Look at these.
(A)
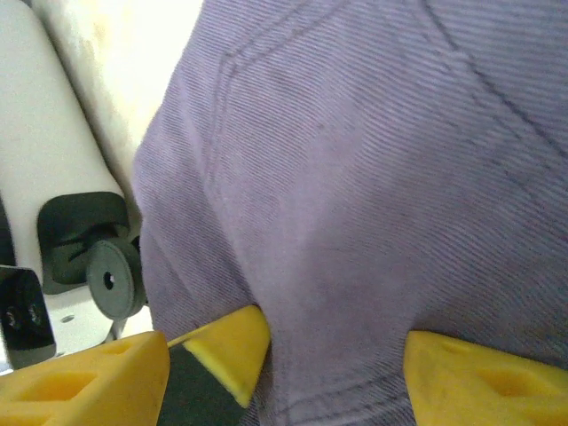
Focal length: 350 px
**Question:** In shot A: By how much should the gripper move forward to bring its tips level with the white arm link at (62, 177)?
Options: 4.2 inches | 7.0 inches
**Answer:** 7.0 inches

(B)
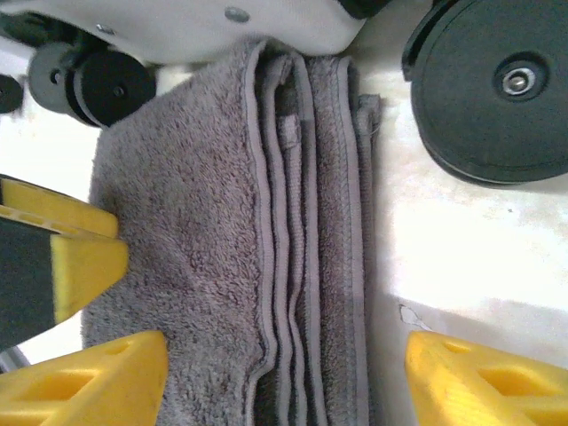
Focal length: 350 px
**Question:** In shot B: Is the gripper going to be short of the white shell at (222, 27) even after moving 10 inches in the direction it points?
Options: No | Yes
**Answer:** No

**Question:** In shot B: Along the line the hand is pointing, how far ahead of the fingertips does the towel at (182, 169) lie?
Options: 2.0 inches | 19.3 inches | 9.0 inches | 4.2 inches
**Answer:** 4.2 inches

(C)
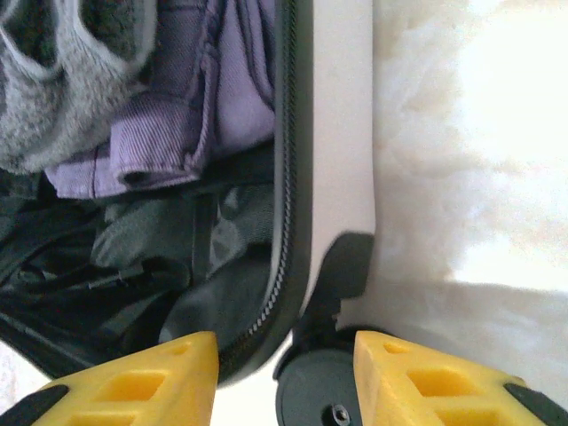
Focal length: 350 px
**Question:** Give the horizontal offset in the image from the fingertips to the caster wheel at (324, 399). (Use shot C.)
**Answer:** Right: 0.6 inches.

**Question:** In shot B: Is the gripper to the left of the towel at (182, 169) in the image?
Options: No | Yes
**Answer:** No

